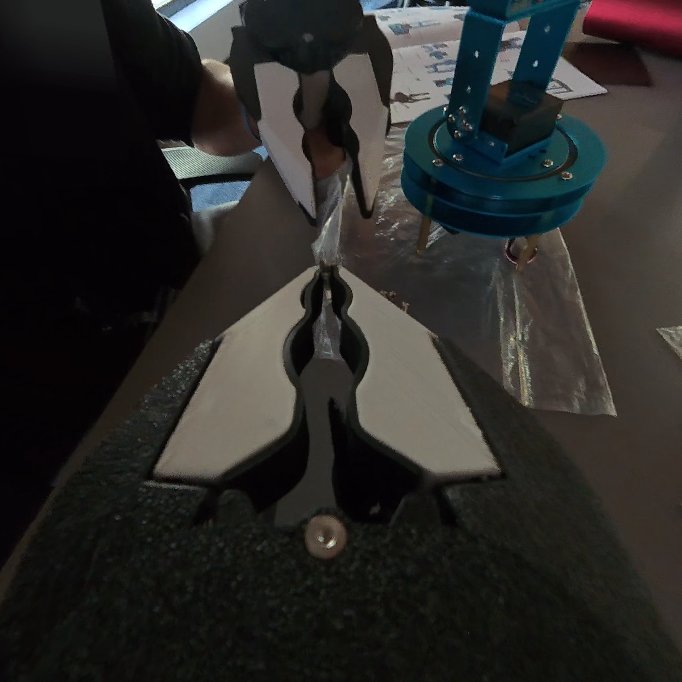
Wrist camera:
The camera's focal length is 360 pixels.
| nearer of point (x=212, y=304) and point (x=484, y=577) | Point (x=484, y=577). |
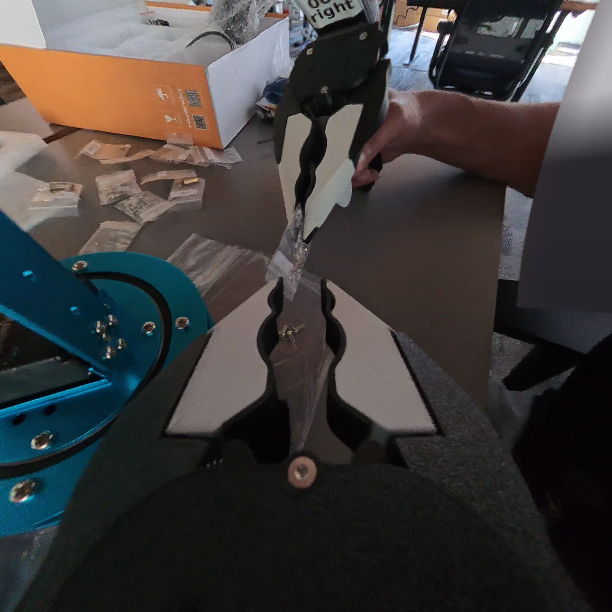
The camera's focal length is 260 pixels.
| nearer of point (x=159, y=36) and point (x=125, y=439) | Point (x=125, y=439). |
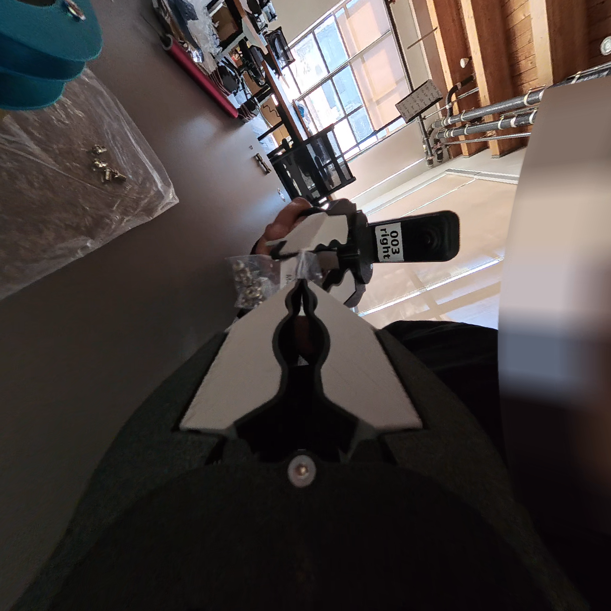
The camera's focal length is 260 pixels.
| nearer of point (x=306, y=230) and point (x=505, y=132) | Point (x=306, y=230). |
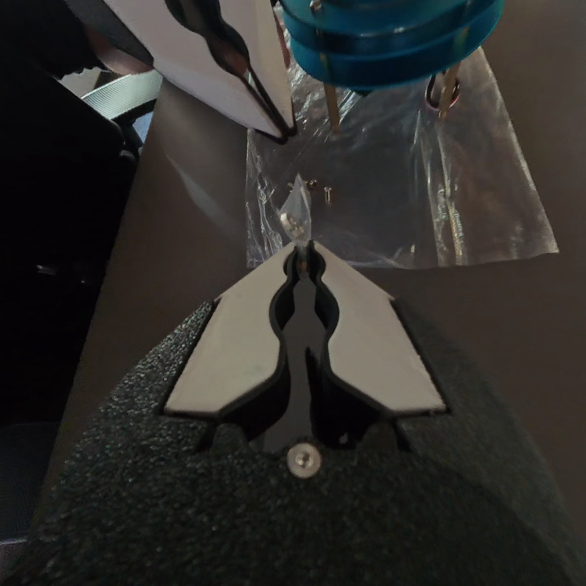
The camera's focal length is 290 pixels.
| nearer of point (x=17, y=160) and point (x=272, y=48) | Point (x=272, y=48). |
